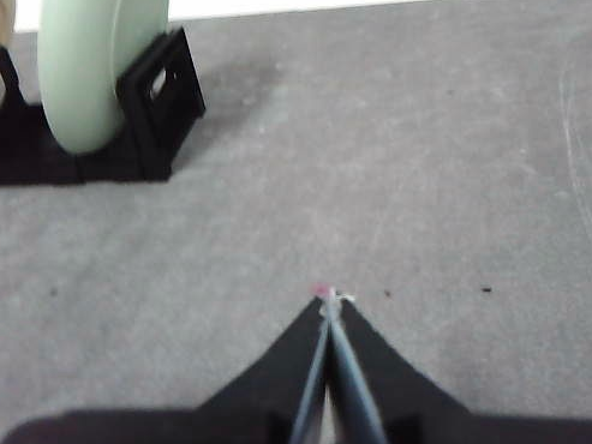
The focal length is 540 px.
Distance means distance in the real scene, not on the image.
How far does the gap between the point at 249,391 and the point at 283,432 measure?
1.7cm

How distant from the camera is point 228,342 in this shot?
11.08 inches

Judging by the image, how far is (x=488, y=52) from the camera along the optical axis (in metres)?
0.523

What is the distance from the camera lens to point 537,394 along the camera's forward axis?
231mm

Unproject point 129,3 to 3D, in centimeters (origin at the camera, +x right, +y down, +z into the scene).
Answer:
(-11.0, -14.5, 36.3)

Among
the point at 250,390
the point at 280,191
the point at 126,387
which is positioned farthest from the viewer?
the point at 280,191

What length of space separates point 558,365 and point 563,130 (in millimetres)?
218

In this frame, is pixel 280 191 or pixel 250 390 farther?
pixel 280 191

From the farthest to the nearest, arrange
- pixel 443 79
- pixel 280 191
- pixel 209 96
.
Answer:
pixel 209 96 > pixel 443 79 > pixel 280 191

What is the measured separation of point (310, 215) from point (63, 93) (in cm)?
17.1

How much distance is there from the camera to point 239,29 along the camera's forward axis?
0.676 meters

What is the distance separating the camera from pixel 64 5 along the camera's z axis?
0.318m

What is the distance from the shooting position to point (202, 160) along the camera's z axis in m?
0.431

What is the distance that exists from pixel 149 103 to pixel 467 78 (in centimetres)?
28.1

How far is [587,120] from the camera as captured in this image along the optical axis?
1.299 ft

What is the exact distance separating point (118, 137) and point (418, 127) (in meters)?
0.230

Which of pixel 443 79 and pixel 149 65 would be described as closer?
pixel 149 65

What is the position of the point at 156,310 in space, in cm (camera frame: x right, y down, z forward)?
(-7.6, 4.8, 30.7)

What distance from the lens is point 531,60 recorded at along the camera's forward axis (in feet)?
1.619

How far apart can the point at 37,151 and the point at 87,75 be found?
14.5cm

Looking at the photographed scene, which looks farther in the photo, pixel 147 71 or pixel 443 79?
pixel 443 79

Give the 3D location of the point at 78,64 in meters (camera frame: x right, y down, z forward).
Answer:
(-0.132, -0.096, 0.338)

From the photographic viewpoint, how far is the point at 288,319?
0.287 m
